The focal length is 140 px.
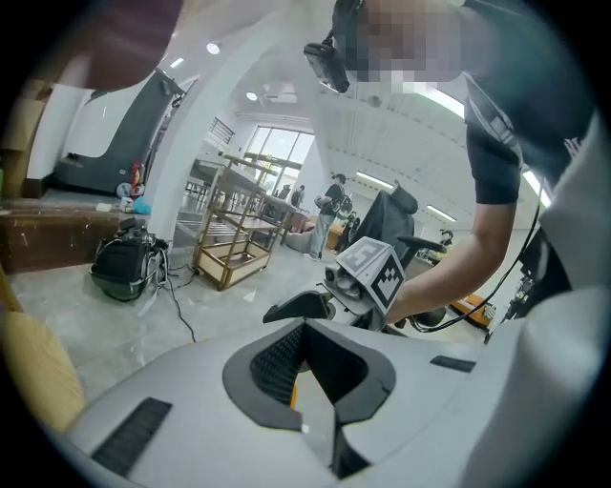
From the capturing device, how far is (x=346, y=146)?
10.570 ft

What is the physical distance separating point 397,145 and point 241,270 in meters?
3.55

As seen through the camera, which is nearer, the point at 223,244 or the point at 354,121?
the point at 223,244

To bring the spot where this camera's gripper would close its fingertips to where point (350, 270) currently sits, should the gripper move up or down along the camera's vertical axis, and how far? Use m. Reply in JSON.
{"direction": "up", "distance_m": 0.021}

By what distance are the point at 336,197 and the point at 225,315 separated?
2274 mm

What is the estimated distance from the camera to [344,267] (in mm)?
186

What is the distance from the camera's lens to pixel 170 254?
0.87 m

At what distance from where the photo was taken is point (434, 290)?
166 millimetres

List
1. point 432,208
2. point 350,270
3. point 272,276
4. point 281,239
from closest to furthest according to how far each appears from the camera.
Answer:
1. point 350,270
2. point 272,276
3. point 281,239
4. point 432,208

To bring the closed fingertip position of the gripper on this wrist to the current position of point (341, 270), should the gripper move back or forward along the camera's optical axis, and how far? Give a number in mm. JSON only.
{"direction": "forward", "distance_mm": 83}

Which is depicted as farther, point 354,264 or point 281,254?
point 281,254

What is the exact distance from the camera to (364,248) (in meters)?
0.19

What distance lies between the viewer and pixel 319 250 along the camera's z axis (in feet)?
8.38

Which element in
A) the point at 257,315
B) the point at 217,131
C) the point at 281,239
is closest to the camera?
the point at 257,315

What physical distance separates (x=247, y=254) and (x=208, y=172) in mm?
848

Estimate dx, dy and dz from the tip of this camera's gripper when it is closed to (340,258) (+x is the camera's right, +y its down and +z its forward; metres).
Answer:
(0.046, -0.032, 0.097)

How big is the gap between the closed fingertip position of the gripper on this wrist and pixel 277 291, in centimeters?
107.9

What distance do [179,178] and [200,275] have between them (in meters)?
0.68

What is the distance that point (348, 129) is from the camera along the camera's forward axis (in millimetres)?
2531

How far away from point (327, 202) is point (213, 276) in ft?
6.71

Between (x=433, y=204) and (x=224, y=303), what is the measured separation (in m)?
5.87

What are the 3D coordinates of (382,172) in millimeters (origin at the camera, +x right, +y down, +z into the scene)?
(2305, -2092, 3667)

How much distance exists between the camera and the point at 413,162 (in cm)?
256.0

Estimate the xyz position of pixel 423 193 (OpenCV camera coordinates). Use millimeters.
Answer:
(3644, -1565, 3514)

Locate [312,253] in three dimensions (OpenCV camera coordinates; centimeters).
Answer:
(16.4, 15.7, 256.3)

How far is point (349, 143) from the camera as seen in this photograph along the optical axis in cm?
303.2

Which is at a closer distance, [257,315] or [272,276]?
[257,315]
